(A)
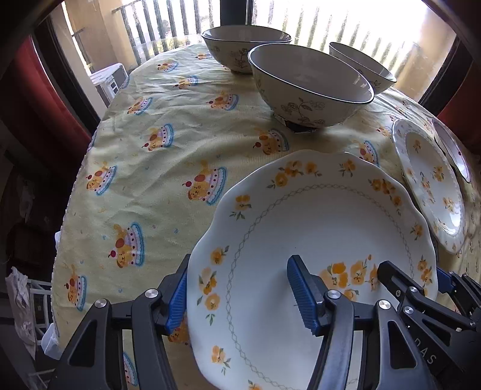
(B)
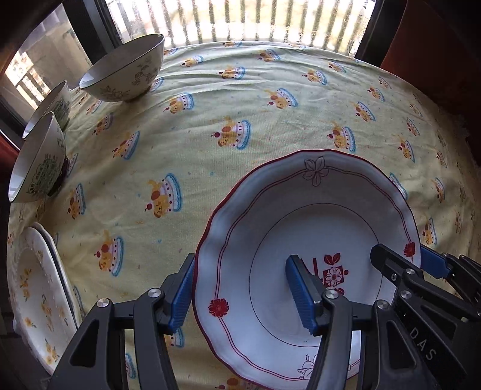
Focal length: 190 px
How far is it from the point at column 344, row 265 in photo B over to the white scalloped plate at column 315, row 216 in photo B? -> 5 centimetres
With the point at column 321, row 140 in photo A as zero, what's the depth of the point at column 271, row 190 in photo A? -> -5 centimetres
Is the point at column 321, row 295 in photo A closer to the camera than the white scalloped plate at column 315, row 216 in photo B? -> yes
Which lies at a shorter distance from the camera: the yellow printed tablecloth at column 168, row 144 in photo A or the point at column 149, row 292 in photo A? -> the point at column 149, row 292 in photo A
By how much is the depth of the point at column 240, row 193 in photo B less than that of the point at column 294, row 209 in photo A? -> 2 centimetres
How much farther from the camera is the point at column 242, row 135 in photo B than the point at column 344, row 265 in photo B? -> 4 centimetres
